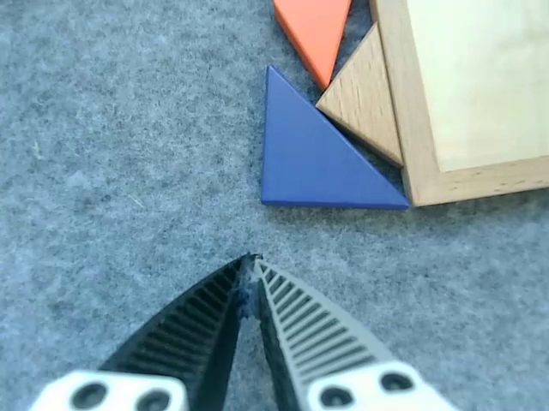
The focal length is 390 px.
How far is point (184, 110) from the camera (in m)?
0.134
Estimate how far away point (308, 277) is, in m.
0.129
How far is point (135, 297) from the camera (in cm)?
13.4
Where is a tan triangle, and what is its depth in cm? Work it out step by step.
Position in the image: (357, 102)
Edge pixels: (317, 107), (389, 94)
Apparent span = sqrt((389 - 317)**2 + (107 - 94)**2) = 73 px
True span ~ 2.2 cm
Depth = focal length * true span / apparent span = 390 * 2.2 / 73 = 11.8 cm
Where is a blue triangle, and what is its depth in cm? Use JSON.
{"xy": [313, 169], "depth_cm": 12.0}
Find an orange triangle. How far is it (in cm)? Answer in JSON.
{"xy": [313, 23], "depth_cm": 12.2}
